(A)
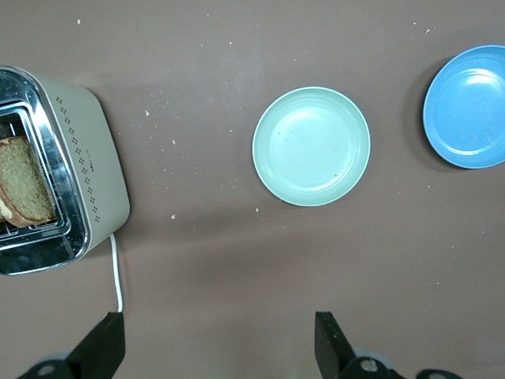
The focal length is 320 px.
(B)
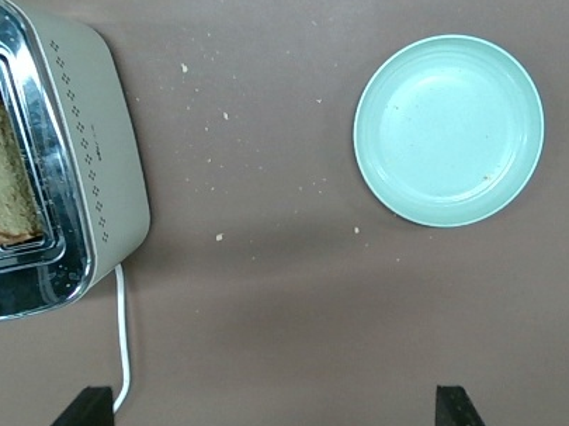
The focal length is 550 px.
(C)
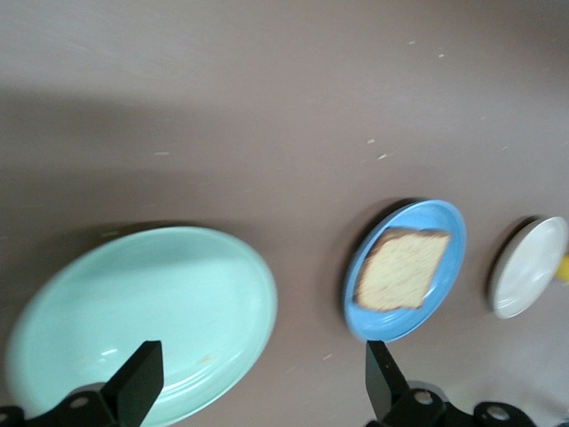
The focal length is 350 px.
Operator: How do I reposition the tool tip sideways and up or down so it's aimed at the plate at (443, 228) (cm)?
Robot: 20.5 to the right, then 2.5 up
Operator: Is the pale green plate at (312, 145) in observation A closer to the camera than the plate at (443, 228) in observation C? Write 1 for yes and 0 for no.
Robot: 0
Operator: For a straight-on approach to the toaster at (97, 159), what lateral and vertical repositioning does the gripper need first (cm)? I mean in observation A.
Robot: 19.7 to the left, then 8.8 up
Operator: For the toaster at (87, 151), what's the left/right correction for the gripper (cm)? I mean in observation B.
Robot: 17.2 to the left
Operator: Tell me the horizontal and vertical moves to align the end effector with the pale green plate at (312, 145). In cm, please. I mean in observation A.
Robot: 13.1 to the right, then 11.4 up
